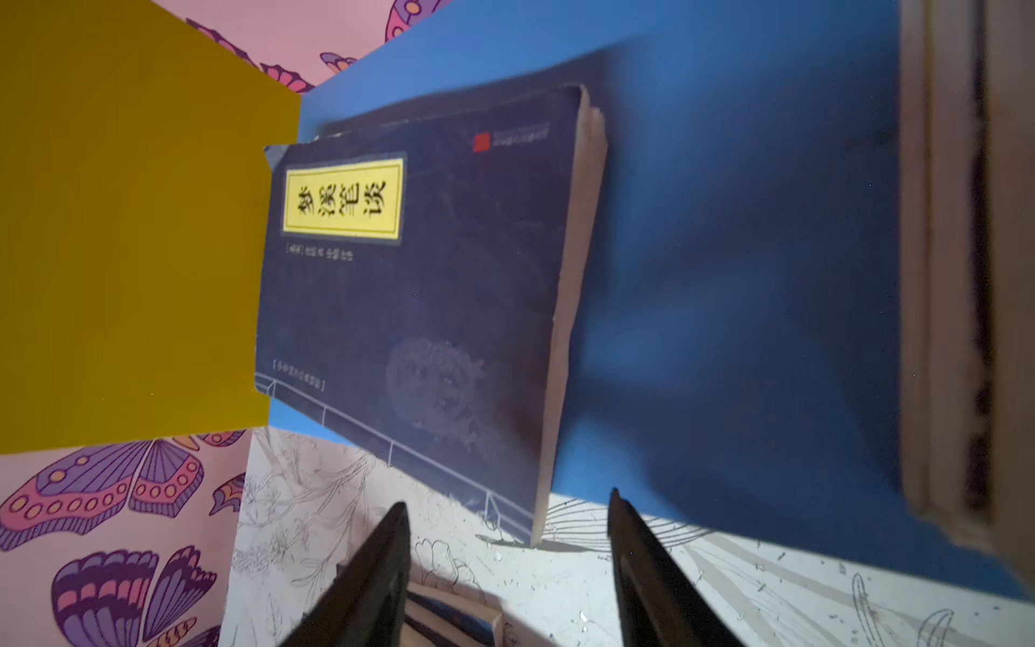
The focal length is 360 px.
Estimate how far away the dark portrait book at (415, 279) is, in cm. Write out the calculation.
Actual size ≈ 15.3 cm
Edges: (385, 460), (446, 95)
Size in the image = √((446 − 385)² + (460 − 95)²) = 370 px
Depth = focal length × actual size ÷ size in the image = 360 × 15.3 ÷ 370 = 14.9 cm
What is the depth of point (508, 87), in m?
0.151
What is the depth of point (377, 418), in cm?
15.1
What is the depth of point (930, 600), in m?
0.168
